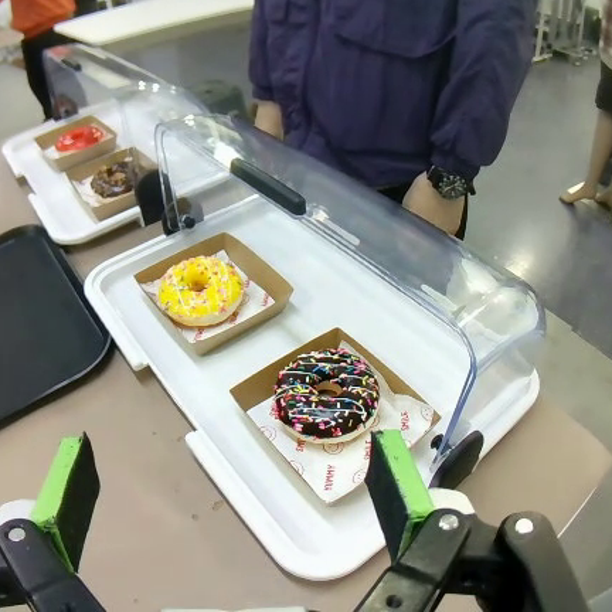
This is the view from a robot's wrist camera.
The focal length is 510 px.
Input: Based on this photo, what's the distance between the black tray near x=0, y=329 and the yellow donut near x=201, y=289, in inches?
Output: 10.4
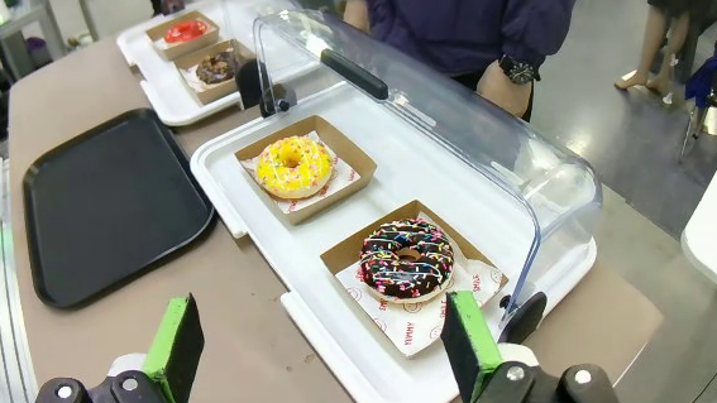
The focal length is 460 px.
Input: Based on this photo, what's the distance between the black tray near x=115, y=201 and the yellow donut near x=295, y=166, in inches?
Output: 10.4
